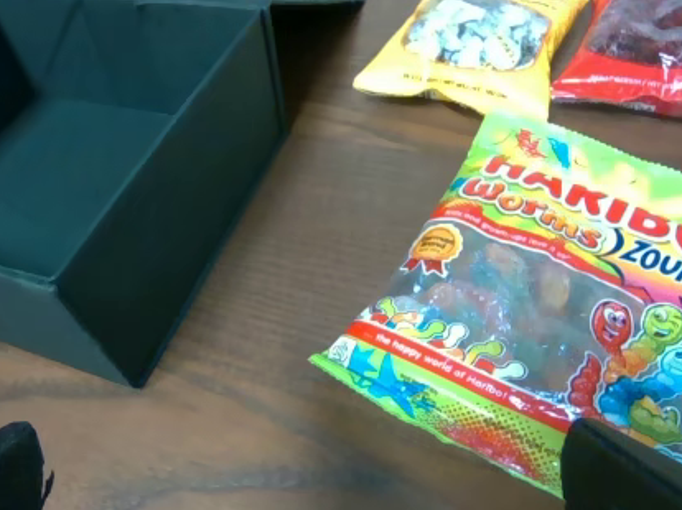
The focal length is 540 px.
Operator: Camera distance of the red snack packet?
Robot: 28.4 cm.
Operator: How far forward is the yellow snack bag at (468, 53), measured from the fingertips along where the gripper points?
Robot: 26.3 cm.
Operator: if the hand moves 40 cm straight ahead, does it still fall short of the box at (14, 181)
Robot: Nope.
Operator: Teleop question: on the wrist feed, do I drive up or down to aim at the yellow snack bag?
Robot: Up.
Operator: can u tell if the yellow snack bag is left or right of gripper
Robot: Right.
Operator: By how much, and which way, is the red snack packet off to the side of the gripper?
Robot: 20.2 cm to the right.
